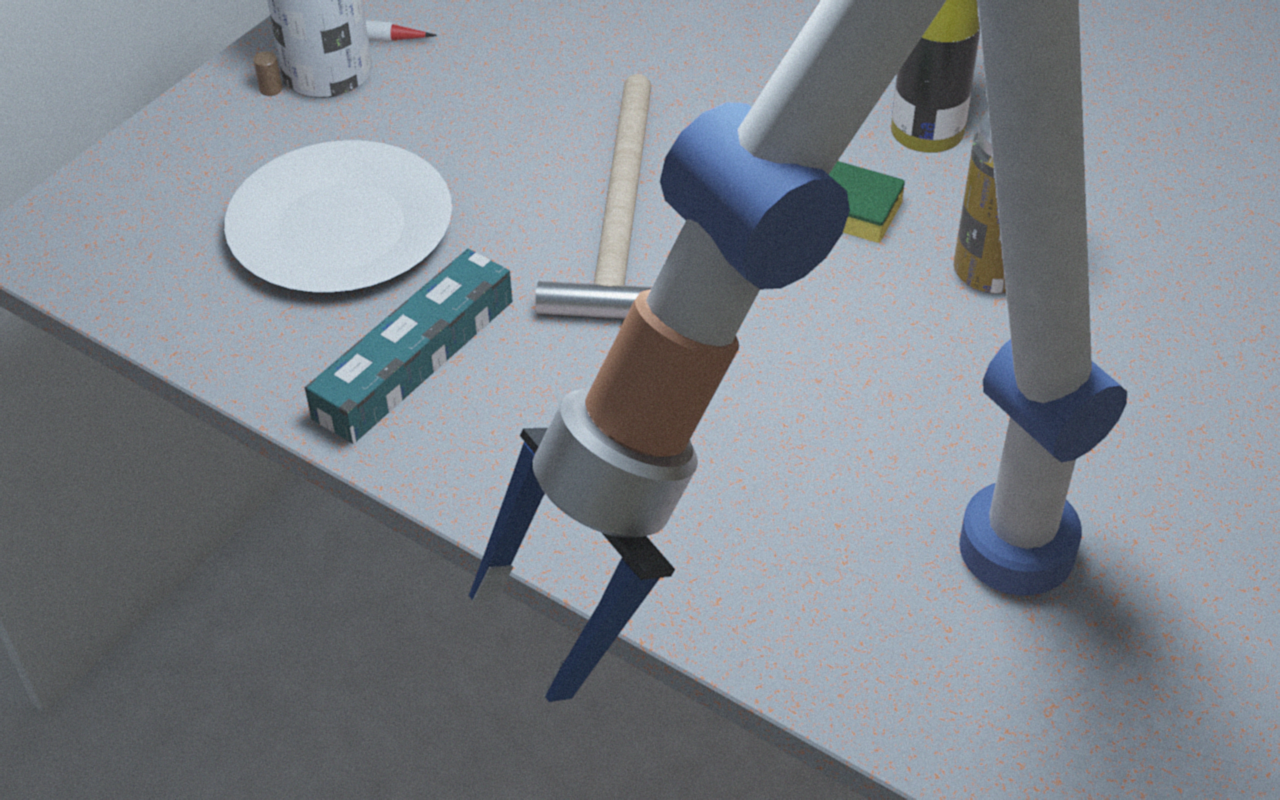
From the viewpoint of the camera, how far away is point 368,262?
4.820ft

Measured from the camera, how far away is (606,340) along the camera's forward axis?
4.634 feet

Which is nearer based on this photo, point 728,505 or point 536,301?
point 728,505

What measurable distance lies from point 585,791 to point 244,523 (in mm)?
606

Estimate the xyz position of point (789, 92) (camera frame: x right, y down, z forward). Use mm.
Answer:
(67, -138, 807)

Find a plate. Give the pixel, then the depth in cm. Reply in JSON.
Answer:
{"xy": [338, 216], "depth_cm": 150.8}

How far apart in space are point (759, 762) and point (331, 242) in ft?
3.033

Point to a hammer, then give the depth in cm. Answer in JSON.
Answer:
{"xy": [614, 226], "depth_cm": 146.4}

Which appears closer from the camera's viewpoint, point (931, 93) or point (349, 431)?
point (349, 431)

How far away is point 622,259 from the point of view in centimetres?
144.3

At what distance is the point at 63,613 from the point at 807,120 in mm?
1558

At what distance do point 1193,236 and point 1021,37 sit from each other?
0.690 meters

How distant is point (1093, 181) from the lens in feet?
5.032

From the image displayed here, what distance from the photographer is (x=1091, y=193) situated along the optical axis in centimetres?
152.3

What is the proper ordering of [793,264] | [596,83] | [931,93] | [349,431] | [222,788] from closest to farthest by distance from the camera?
[793,264] → [349,431] → [931,93] → [596,83] → [222,788]

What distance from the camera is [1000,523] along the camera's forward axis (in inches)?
48.14

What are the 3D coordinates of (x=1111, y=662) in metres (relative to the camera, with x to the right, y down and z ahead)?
(0.316, 0.176, 1.205)

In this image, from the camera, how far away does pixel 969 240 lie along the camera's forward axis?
1.412 meters

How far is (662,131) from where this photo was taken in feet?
5.199
